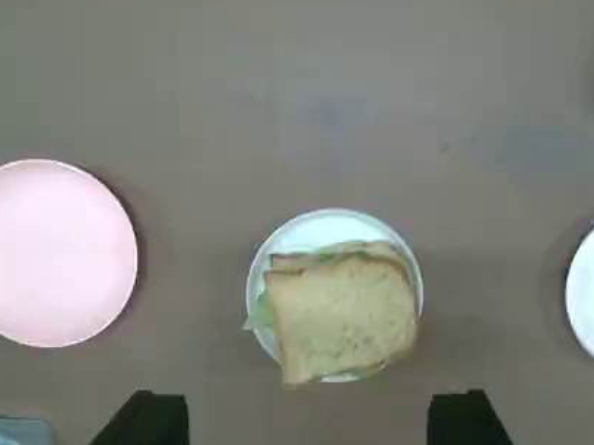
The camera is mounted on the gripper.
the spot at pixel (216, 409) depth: 25.1 inches
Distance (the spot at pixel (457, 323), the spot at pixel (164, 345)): 12.7 inches
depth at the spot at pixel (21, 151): 24.7 inches
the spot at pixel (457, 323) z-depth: 23.6 inches
